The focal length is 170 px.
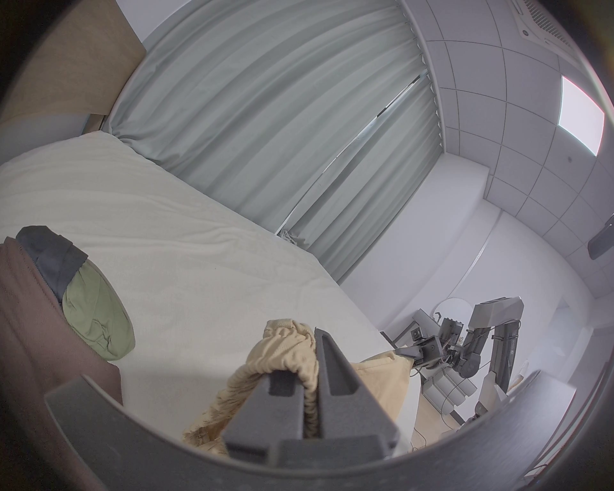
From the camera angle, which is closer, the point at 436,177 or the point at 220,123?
the point at 220,123

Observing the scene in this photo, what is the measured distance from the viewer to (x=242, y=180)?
1.026 metres

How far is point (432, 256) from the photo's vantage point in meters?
1.889

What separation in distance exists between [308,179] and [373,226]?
1.089 m

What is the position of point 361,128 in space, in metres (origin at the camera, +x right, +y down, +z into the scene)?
(0.466, -0.993, 1.186)

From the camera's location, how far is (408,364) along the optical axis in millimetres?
235

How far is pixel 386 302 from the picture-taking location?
2.026 m

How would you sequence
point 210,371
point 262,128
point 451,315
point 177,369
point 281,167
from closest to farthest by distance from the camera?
point 177,369, point 210,371, point 262,128, point 281,167, point 451,315

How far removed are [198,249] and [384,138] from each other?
5.566 ft

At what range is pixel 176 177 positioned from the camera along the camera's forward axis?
2.517 ft

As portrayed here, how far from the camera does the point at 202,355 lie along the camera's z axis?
8.92 inches

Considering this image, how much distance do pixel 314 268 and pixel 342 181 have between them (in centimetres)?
79.2

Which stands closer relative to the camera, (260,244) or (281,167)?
(260,244)

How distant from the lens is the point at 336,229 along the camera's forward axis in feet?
5.705

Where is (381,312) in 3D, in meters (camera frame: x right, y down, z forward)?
(1.006, 0.893, 2.024)

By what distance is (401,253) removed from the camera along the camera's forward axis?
80.83 inches

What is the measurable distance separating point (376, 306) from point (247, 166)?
216.5 cm

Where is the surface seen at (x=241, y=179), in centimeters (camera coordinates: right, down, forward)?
(-43.5, -44.2, 101.8)

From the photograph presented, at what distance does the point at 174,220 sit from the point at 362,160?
144.5 centimetres

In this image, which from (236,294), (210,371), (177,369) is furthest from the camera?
(236,294)

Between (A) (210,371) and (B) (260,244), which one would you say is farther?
(B) (260,244)

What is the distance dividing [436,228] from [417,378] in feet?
6.299

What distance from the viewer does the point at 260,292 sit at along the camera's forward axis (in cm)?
53.0
